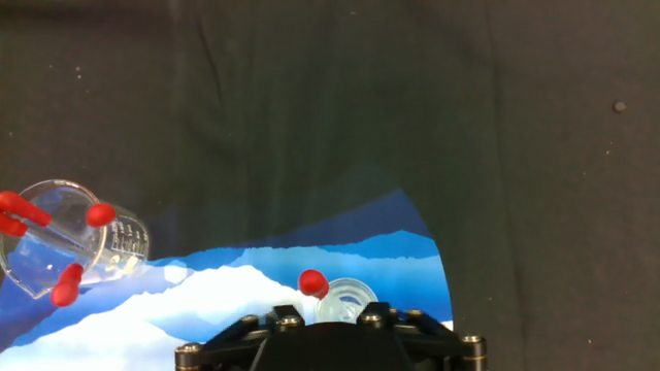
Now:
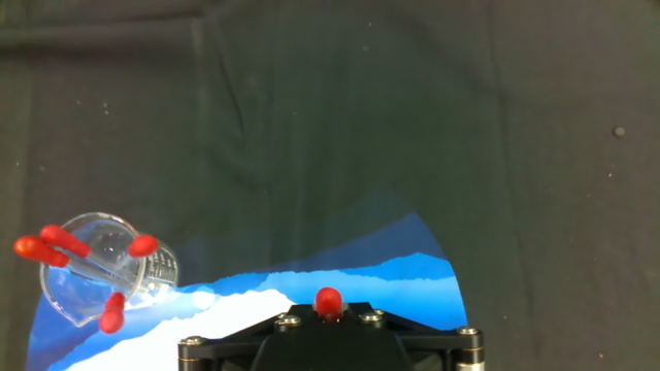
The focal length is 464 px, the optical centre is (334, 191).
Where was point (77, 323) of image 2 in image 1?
[34, 294]
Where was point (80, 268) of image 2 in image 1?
[43, 238]
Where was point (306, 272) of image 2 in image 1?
[284, 248]
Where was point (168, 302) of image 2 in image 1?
[138, 275]
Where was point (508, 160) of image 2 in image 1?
[501, 135]
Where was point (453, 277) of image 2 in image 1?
[437, 257]
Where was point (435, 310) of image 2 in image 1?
[418, 290]
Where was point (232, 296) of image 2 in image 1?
[206, 271]
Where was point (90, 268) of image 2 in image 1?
[54, 238]
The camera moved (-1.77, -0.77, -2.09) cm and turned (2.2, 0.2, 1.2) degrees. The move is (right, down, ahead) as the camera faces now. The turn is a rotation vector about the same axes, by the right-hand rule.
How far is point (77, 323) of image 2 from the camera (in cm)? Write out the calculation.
In image 1: (34, 294)
Lens distortion: small
Without the rotation = (34, 294) rotated by (-2.2, -0.2, -1.2) degrees = (31, 320)
Disparity in x = 31 - 77 = -46 px
Pixels from centre = 31 - 334 = -303 px
Depth = (focal length * move right - pixels from centre * move ahead) / disparity = (464 * (-1.77) - (-303) * (-2.09)) / (-46) = (-821.28 - 633.27) / (-46) = -1454.55 / (-46) = 31.6 cm
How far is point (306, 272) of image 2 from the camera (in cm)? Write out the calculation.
In image 1: (284, 248)
Lens distortion: small
Without the rotation = (284, 248) rotated by (-2.2, -0.2, -1.2) degrees = (283, 267)
Disparity in x = 283 - 306 = -23 px
Pixels from centre = 283 - 334 = -51 px
Depth = (focal length * move right - pixels from centre * move ahead) / disparity = (464 * (-1.77) - (-51) * (-2.09)) / (-23) = (-821.28 - 106.59) / (-23) = -927.87 / (-23) = 40.3 cm
